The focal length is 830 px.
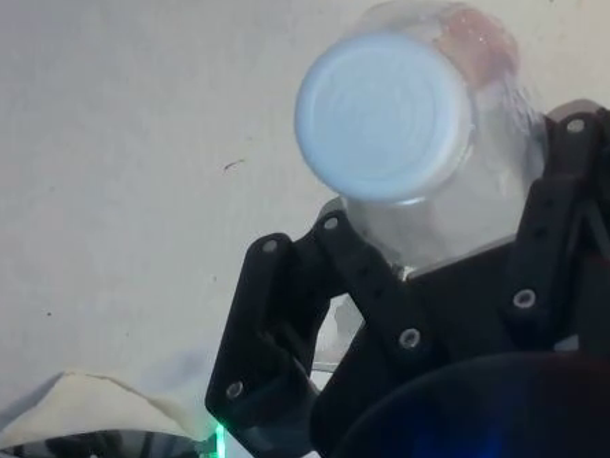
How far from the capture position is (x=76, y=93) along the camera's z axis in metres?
0.499

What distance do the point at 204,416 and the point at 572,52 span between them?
437 mm

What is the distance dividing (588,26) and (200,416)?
0.458 metres

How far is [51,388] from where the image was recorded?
0.739 m

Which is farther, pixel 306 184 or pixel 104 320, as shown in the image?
pixel 104 320

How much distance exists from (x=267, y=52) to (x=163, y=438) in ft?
1.462

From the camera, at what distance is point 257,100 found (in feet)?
1.687

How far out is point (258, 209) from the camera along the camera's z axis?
0.590 m

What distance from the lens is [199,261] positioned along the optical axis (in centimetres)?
62.7

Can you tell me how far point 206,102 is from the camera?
1.678 feet

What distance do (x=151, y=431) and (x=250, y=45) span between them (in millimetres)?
481

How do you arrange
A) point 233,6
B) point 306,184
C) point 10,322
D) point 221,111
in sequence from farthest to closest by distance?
point 10,322
point 306,184
point 221,111
point 233,6

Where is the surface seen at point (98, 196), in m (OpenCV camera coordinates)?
(-0.137, -0.021, 0.565)

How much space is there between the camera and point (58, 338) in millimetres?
685

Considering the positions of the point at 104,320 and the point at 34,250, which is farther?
the point at 104,320

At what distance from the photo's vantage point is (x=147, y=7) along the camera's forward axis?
1.502ft

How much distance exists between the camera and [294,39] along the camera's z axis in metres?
0.482

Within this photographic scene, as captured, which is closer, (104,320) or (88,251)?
(88,251)

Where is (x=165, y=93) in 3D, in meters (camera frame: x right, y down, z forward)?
(-0.083, -0.080, 0.504)

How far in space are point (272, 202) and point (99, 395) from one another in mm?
278

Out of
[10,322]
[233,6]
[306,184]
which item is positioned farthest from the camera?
[10,322]

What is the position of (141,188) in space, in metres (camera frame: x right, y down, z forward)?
(-0.108, -0.027, 0.564)

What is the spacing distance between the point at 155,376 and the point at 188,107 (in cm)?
30.3
